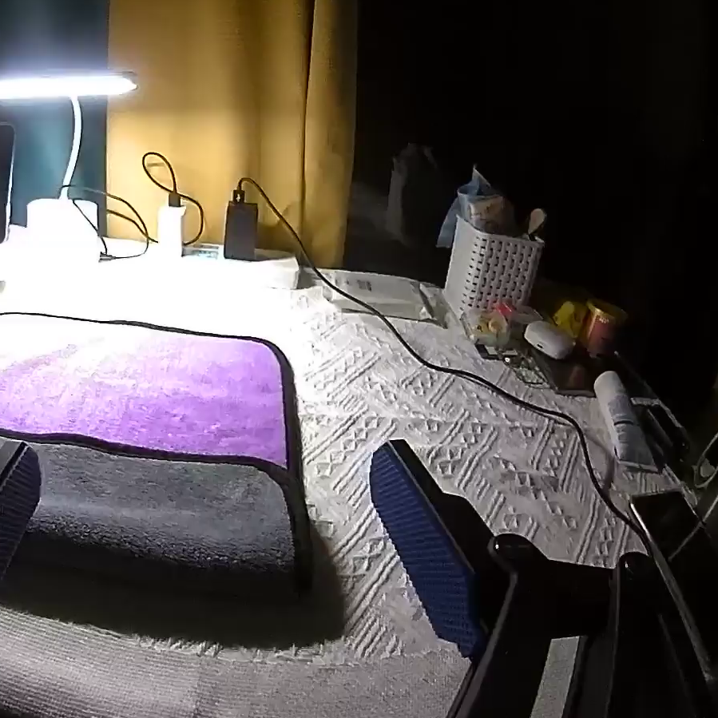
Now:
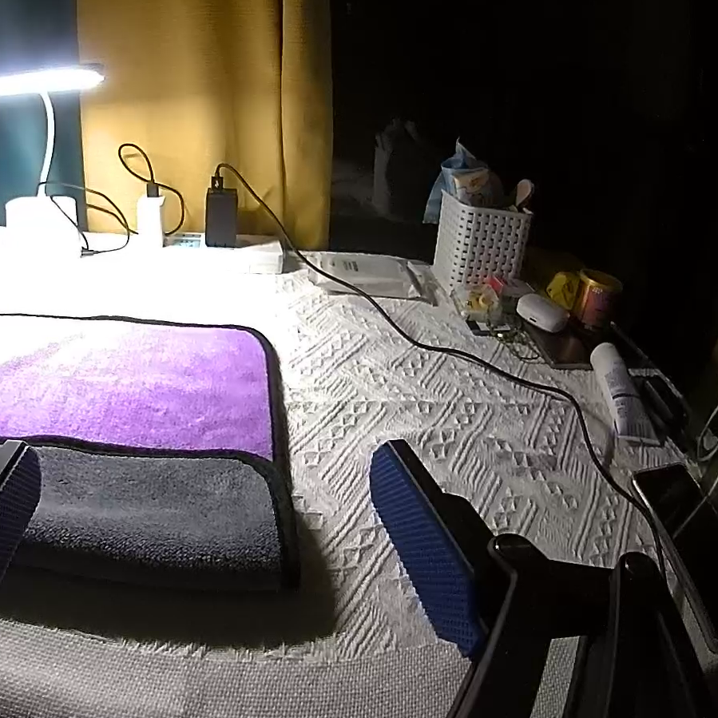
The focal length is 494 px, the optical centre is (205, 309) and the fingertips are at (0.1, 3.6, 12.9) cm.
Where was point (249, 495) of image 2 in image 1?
[264, 501]
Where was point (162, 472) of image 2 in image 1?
[179, 475]
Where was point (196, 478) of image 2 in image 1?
[213, 483]
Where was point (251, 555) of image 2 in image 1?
[267, 558]
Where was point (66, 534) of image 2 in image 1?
[86, 530]
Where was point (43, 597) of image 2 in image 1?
[61, 592]
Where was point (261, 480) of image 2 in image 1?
[276, 487]
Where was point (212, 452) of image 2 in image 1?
[228, 458]
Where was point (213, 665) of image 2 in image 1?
[225, 664]
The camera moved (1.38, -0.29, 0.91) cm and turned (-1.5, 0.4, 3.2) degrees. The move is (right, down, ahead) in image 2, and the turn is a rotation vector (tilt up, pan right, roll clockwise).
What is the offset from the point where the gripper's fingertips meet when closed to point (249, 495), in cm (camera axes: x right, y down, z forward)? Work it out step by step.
Match in image 1: (264, 501)
Lens distortion: too large to triangulate
Estimated depth ≈ 26.7 cm
Right of the camera ≈ 2.5 cm
Down from the camera ≈ 10.6 cm
From the fingertips = (right, down, depth) - fingertips = (2.5, 10.6, 26.7) - (0.1, 3.6, 12.9) = (2.4, 7.0, 13.8) cm
Between the fingers? no
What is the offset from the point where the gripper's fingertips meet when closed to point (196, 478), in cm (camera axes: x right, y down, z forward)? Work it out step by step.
Match in image 1: (213, 483)
Lens distortion: small
Without the rotation = (213, 483) rotated by (1.5, -0.4, -3.2) degrees = (219, 468)
Shift in x = 219 - 196 = 23 px
Pixels from centre = 219 - 205 = 14 px
Depth = (focal length · move right - pixels from centre · move ahead) / shift = (494 · 1.38 - 14 · 0.91) / 23 = (681.72 - 12.74) / 23 = 668.98 / 23 = 29.1 cm
Right of the camera ≈ -0.5 cm
Down from the camera ≈ 10.4 cm
From the fingertips = (right, down, depth) - fingertips = (-0.5, 10.4, 29.1) - (0.1, 3.6, 12.9) = (-0.6, 6.8, 16.2) cm
Between the fingers? no
